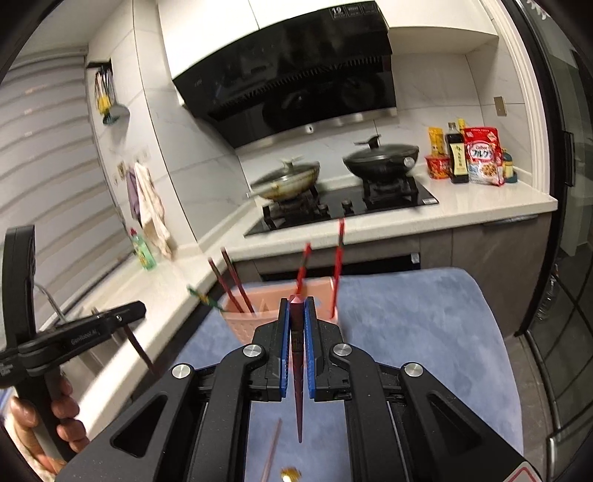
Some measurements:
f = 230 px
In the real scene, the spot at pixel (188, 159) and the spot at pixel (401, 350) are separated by 100.8 centimeters, point to point.
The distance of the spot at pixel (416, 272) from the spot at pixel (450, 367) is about 27.9 centimeters.
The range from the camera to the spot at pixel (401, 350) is 34.9 centimeters.
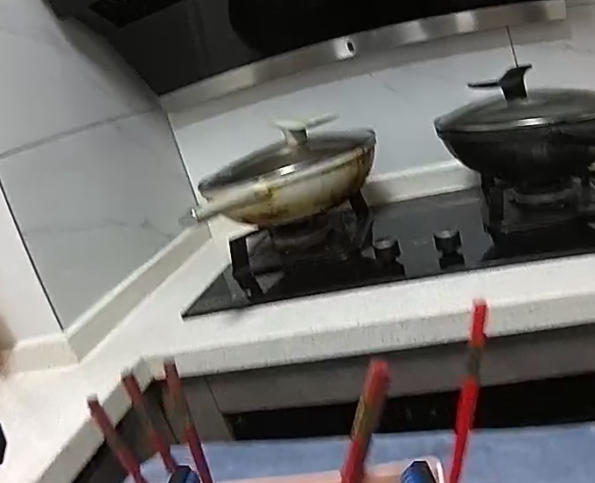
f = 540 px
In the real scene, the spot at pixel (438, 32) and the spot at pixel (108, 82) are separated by 67.3 centimeters, point to point.
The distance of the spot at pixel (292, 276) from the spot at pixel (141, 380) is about 29.0 centimeters.
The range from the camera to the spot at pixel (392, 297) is 70.5 centimeters.
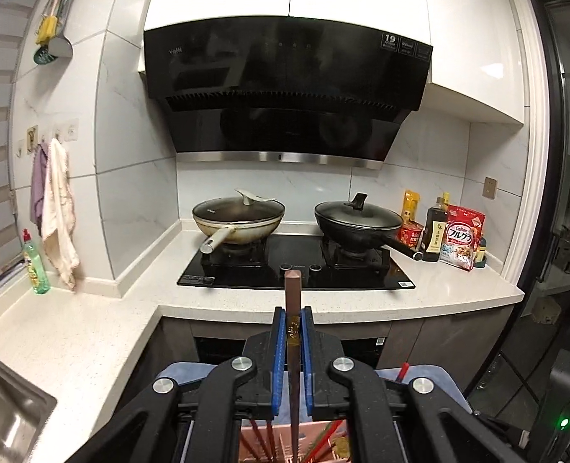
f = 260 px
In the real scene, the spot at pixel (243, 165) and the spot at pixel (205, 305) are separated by 66.3 centimeters, point to point.
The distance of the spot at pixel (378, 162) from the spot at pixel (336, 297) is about 63.6 centimeters.
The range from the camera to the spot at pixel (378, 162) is 103.2 centimeters.
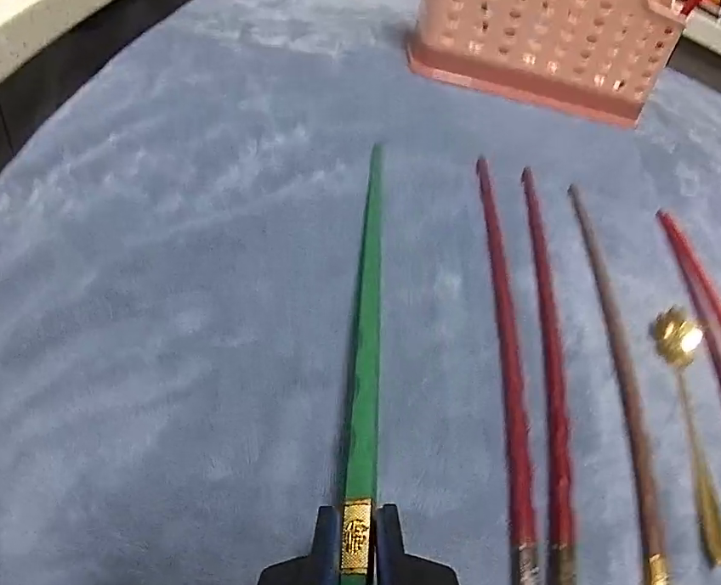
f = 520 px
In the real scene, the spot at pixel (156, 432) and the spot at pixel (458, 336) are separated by 11.5 centimeters, point to point.
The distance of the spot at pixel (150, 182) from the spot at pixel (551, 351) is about 19.6 centimeters.
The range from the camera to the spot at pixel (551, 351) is 19.6 centimeters.
